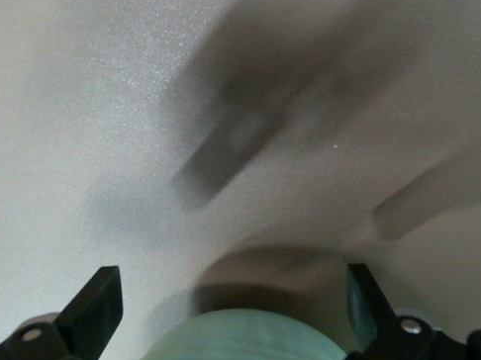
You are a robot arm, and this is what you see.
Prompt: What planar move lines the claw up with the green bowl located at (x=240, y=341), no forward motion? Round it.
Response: 0cm to the right; 4cm down

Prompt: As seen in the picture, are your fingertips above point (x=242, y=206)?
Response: No

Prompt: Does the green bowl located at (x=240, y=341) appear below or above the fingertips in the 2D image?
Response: Below

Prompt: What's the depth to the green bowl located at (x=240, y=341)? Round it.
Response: About 17cm

